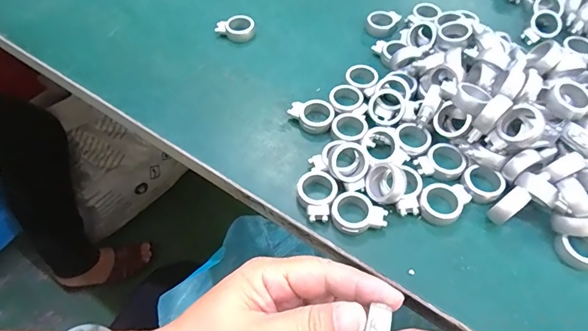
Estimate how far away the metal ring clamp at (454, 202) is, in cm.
25.3
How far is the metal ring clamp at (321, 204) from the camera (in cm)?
26.0
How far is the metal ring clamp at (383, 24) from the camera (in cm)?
36.2
